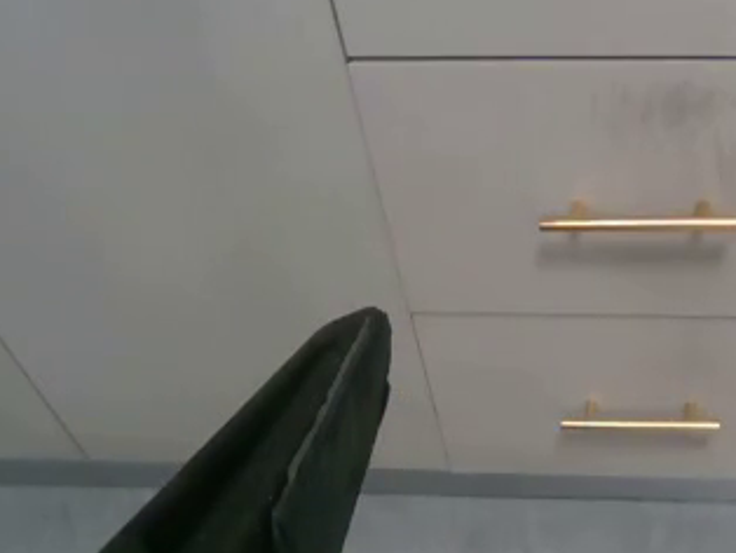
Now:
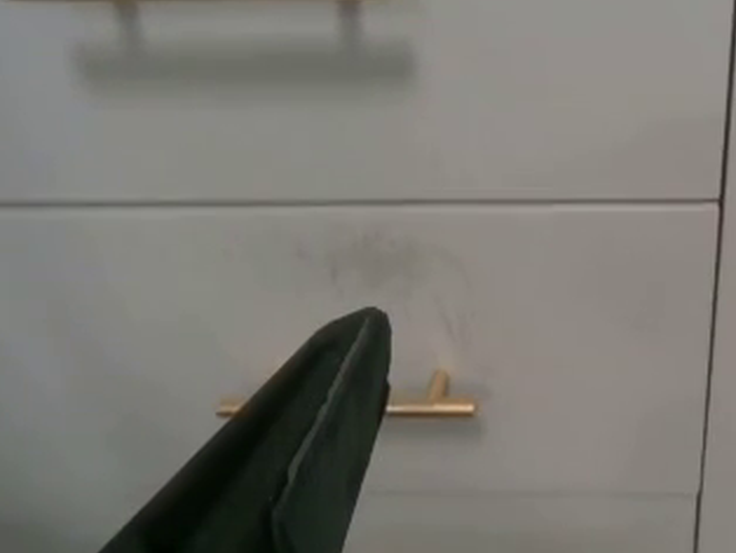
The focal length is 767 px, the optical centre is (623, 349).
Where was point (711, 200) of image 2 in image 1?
out of view
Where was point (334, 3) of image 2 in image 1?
out of view
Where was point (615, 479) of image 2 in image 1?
out of view
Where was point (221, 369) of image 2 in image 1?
[543, 196]
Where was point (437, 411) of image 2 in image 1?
[710, 226]
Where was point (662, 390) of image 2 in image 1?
out of view
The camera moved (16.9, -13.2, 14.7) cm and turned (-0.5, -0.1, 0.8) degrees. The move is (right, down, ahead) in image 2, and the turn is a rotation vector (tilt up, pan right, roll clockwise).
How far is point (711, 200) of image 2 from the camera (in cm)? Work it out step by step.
Same point in image 1: out of view, so can't triangulate
Depth: about 36.0 cm
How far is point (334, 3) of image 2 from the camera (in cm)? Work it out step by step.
Same point in image 1: out of view, so can't triangulate
Depth: about 29.3 cm
